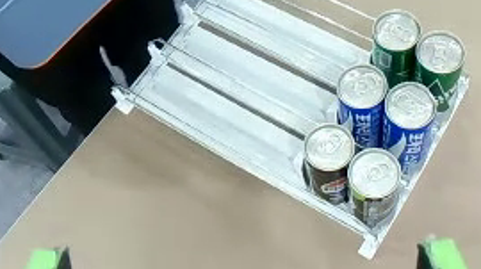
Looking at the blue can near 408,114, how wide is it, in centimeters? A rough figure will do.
5 centimeters.
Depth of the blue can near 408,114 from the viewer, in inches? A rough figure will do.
24 inches.
